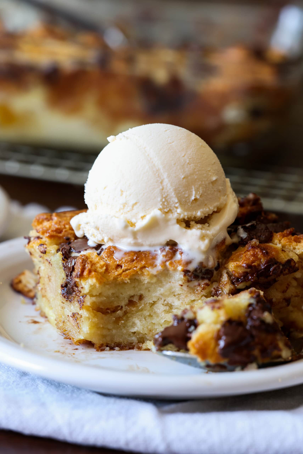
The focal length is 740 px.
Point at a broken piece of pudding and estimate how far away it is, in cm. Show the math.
Pixel: (229, 332)
Edges: (158, 333), (282, 332)
Size in the image = √((282 − 158)² + (333 − 332)²) = 124 px
True size ≈ 3.8 cm
Distance = focal length × true size ÷ size in the image = 740 × 3.8 ÷ 124 = 22.7 cm
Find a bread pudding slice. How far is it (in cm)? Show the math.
Pixel: (109, 286)
Edges: (34, 265), (193, 305)
Size in the image = √((193 − 34)² + (305 − 265)²) = 164 px
True size ≈ 5.9 cm
Distance = focal length × true size ÷ size in the image = 740 × 5.9 ÷ 164 = 26.6 cm
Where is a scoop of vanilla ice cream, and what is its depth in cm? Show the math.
Pixel: (158, 193)
Edges: (86, 186), (236, 199)
Size in the image = √((236 − 86)² + (199 − 186)²) = 151 px
True size ≈ 5.5 cm
Distance = focal length × true size ÷ size in the image = 740 × 5.5 ÷ 151 = 27.0 cm
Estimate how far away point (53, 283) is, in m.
0.28
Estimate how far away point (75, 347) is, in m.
0.26
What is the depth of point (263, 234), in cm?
27.5
